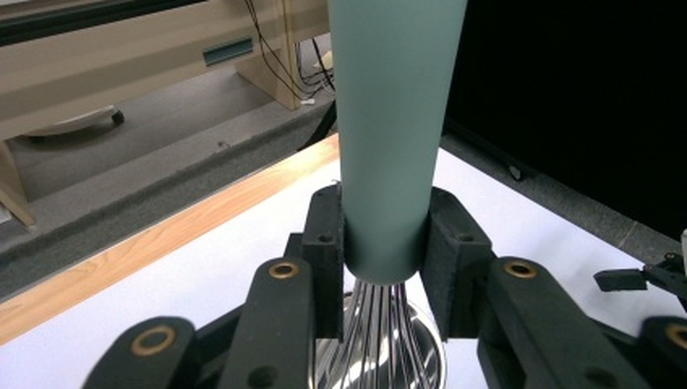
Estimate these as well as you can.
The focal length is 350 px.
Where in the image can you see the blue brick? no blue brick in view
